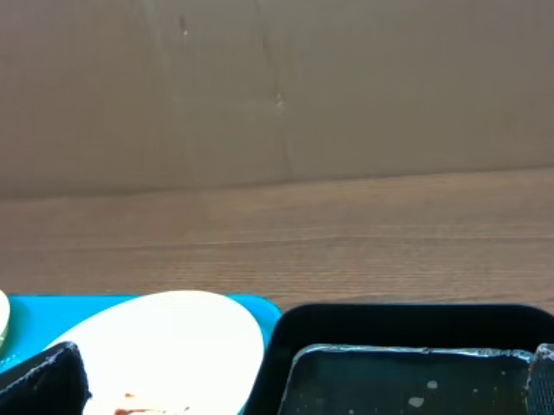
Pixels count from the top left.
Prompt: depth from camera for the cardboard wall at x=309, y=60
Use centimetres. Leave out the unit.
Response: 56.9

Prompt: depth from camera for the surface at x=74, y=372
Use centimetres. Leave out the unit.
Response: 9.6

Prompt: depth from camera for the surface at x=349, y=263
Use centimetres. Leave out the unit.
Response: 45.6

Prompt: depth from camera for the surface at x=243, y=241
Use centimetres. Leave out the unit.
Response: 53.4

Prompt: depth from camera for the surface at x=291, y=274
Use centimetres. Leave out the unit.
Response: 45.6

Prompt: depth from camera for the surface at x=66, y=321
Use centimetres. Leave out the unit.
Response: 44.2

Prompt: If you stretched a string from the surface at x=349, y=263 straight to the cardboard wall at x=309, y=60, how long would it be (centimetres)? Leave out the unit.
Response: 26.5

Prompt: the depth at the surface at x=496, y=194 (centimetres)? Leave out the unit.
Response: 52.3

